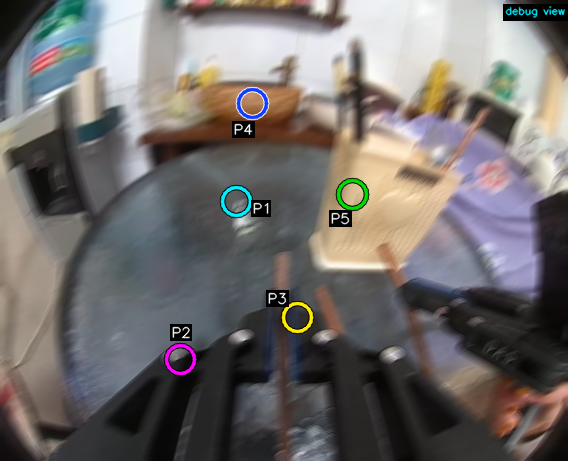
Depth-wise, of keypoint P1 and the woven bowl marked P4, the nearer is keypoint P1.
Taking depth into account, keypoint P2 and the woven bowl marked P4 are 72.2 centimetres apart.
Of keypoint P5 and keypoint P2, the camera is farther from keypoint P5.
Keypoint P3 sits 9.1 centimetres from the camera.
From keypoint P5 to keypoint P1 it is 21.1 centimetres.
